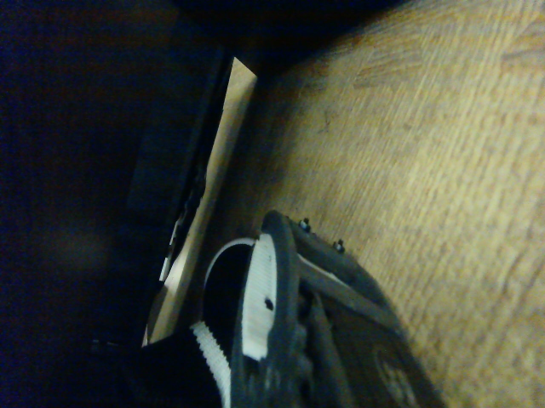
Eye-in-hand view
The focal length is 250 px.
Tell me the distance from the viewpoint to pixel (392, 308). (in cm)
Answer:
about 6.6 cm
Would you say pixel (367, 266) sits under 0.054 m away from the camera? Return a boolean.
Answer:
false
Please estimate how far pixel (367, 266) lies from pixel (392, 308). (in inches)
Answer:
about 0.5 in
